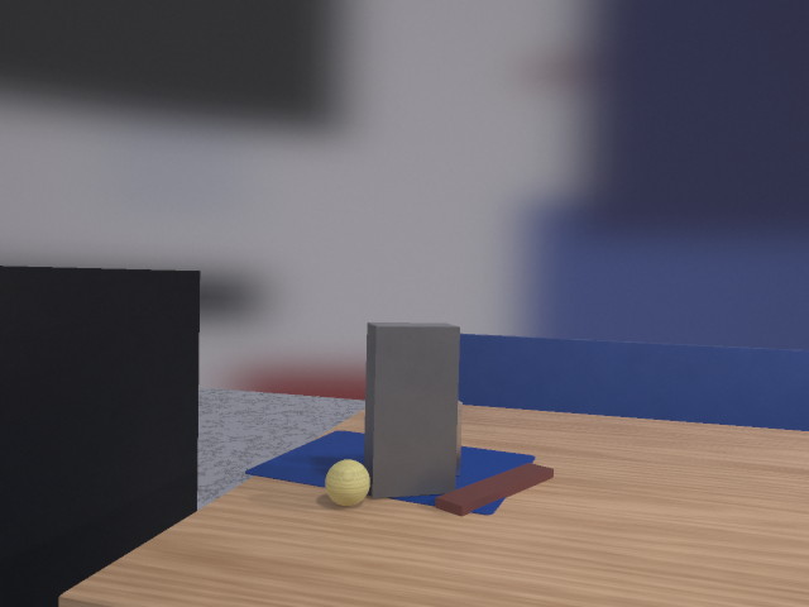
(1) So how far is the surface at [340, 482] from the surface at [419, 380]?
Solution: around 4.5 inches
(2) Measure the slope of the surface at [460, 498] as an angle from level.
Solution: around 1°
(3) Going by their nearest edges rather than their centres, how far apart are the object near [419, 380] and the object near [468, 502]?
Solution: around 0.3 inches
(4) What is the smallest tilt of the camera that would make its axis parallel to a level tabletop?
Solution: around 2°
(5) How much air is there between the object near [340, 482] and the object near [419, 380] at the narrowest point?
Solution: around 0.2 inches
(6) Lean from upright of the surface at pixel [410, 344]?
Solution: around 0°
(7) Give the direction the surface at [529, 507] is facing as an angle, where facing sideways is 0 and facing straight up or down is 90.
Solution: around 90°
